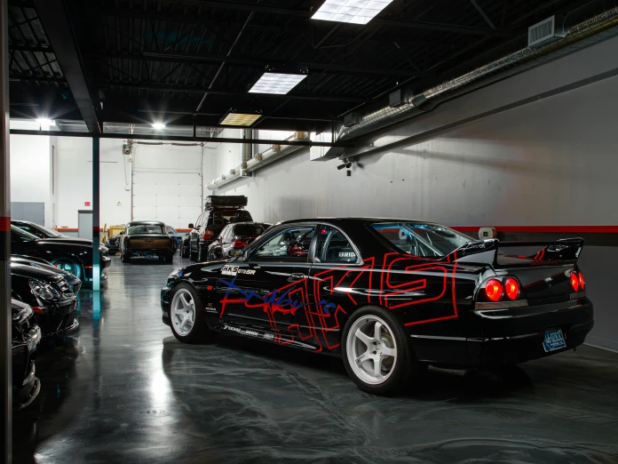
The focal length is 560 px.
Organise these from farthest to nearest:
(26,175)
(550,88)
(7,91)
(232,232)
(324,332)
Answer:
1. (26,175)
2. (232,232)
3. (550,88)
4. (324,332)
5. (7,91)

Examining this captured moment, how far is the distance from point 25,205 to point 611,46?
25895mm

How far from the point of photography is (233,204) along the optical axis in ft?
62.6

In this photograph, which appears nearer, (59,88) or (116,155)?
(59,88)

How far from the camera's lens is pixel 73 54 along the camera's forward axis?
691cm

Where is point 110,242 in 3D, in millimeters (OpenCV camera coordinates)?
(-8619, 443, 24470)

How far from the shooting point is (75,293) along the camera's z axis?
6989 millimetres

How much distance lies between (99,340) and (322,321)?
9.86 ft

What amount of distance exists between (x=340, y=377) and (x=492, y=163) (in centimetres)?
497

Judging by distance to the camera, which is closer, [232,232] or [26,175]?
[232,232]

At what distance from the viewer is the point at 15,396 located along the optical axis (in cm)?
346

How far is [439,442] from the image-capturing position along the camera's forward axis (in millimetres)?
3236

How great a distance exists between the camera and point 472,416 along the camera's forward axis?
370 centimetres

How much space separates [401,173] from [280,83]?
3.24 m

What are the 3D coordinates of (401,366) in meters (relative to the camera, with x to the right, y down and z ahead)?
(0.66, 0.95, 3.97)

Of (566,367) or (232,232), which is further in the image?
(232,232)

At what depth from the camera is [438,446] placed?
317 centimetres

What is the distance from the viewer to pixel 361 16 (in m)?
6.40

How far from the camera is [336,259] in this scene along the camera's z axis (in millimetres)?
4690

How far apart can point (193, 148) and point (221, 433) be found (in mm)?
30824

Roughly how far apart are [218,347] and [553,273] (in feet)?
11.0

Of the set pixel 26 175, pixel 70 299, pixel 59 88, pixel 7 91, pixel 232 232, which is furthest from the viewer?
pixel 26 175

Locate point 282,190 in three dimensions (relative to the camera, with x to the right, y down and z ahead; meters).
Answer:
(-0.90, -1.42, 19.35)
